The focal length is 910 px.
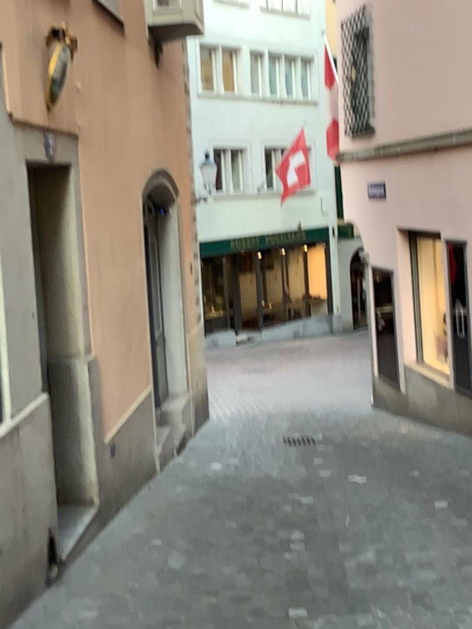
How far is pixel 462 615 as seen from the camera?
443cm

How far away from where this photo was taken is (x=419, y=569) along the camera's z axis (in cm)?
509

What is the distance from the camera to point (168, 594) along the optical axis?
16.0 feet

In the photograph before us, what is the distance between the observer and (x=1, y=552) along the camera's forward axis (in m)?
4.53
